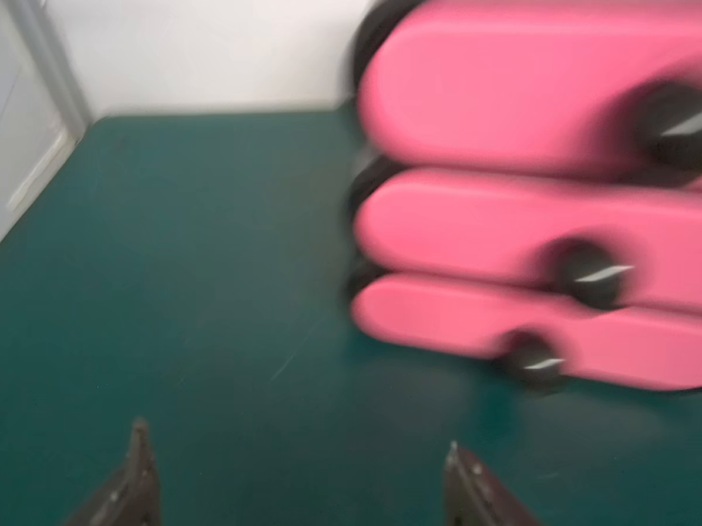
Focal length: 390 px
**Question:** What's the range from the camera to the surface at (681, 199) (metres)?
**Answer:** 0.145 m

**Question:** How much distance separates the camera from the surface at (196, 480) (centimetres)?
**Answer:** 19.2 cm

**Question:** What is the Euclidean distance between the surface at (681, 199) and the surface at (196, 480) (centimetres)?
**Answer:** 22.8 cm

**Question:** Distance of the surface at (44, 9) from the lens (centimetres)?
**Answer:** 35.6 cm

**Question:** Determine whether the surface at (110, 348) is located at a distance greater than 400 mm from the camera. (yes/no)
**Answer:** no

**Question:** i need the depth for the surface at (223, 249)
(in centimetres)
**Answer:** 29.4 cm

